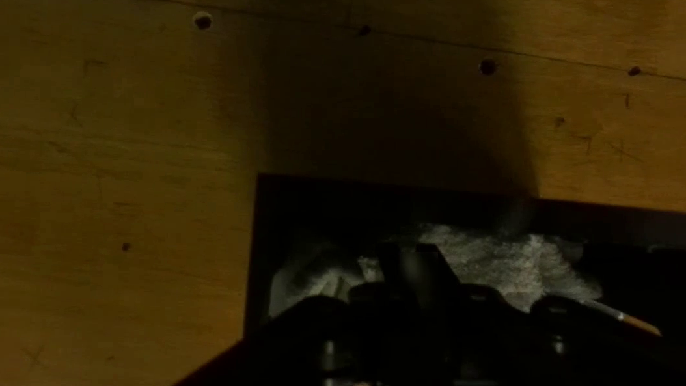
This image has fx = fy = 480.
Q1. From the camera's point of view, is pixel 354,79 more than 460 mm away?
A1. Nope

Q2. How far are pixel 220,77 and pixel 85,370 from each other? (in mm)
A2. 184

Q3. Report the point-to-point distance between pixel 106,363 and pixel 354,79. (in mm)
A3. 213

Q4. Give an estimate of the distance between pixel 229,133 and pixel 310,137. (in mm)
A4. 45

